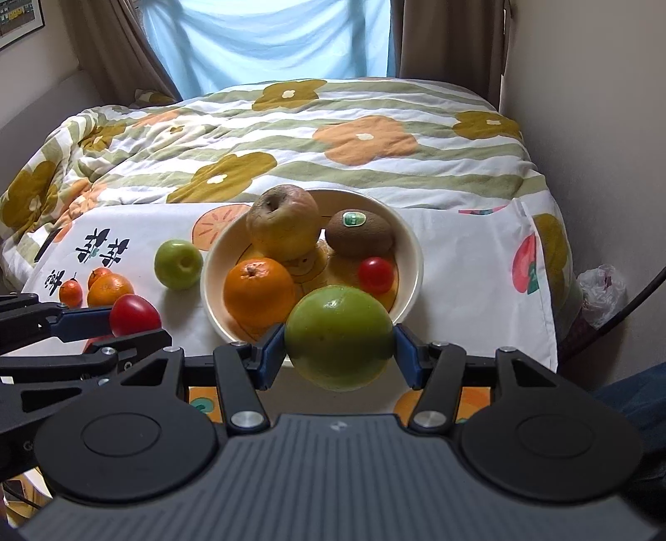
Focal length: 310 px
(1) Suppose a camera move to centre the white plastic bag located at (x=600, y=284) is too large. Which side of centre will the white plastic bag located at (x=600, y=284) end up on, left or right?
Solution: Left
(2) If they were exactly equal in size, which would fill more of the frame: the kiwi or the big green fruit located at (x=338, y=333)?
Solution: The big green fruit
